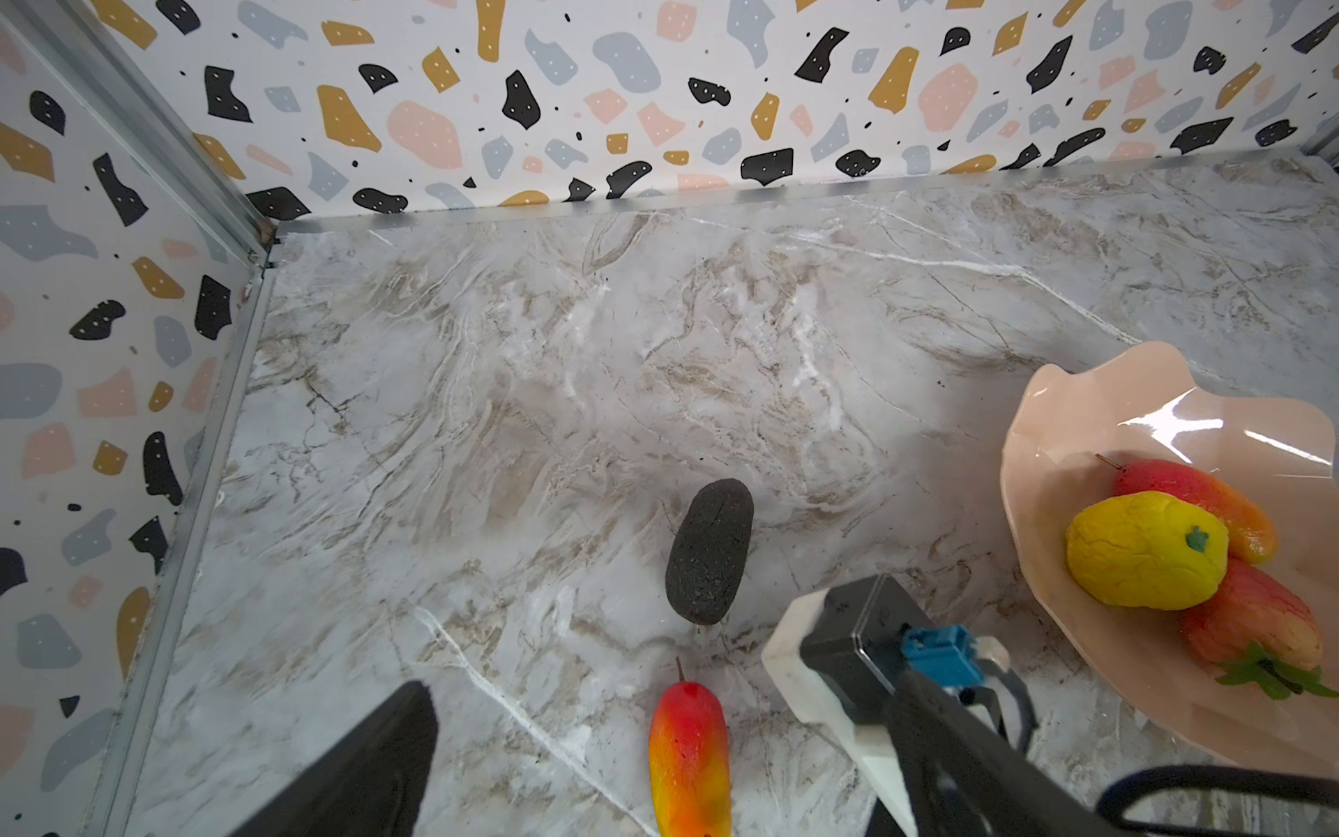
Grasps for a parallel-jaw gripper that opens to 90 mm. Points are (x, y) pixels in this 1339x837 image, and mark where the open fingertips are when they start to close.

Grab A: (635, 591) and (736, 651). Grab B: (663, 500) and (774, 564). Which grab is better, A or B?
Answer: B

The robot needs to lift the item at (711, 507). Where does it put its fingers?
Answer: [[662, 532], [757, 567]]

